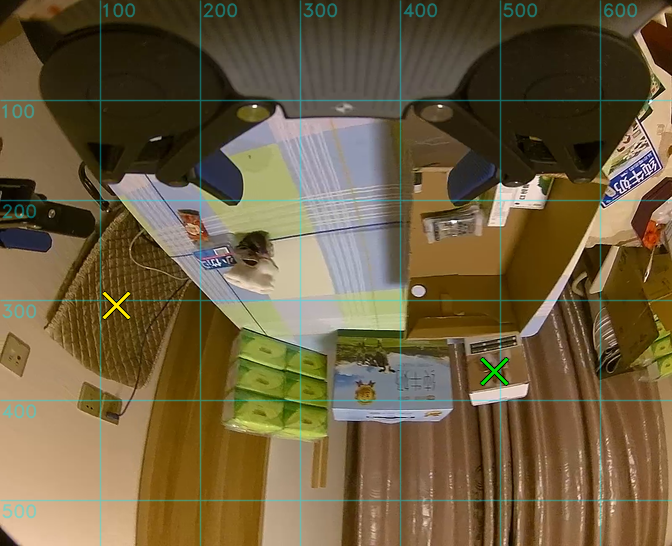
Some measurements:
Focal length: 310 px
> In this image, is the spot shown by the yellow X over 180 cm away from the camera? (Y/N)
N.
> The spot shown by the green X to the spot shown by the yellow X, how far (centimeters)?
Approximately 104.9 cm.
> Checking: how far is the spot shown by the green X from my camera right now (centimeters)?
Approximately 60.0 cm.
